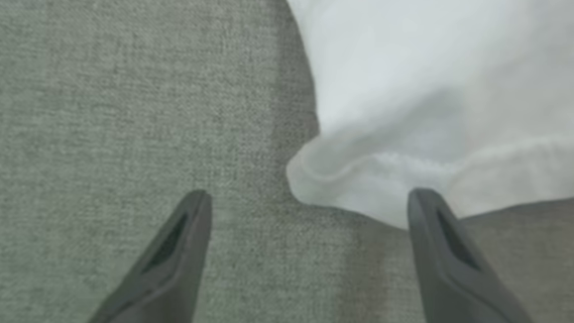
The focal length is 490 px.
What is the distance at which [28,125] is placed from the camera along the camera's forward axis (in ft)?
0.379

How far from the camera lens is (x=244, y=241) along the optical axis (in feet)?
0.375

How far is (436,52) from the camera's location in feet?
0.353

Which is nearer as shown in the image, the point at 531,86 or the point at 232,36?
the point at 531,86

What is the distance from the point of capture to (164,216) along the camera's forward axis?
11.3 cm

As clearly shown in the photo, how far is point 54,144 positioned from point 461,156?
96mm

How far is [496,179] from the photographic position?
120mm

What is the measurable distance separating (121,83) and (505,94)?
94 mm

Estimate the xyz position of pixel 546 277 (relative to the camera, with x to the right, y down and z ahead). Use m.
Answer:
(0.070, 0.031, 0.126)

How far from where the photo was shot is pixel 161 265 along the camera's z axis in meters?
0.085

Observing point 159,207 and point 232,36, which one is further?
point 232,36

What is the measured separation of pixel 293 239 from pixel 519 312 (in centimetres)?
5.7

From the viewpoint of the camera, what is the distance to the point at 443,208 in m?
0.097

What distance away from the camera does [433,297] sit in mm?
85

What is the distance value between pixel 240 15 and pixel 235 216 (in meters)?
0.060

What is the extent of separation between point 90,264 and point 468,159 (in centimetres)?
9.1

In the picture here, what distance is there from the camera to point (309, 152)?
112mm

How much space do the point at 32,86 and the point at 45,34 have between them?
0.051ft

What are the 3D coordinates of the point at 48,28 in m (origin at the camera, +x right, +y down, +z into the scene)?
(-0.061, -0.034, 0.128)

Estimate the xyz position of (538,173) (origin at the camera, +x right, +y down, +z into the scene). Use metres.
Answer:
(0.064, 0.003, 0.122)
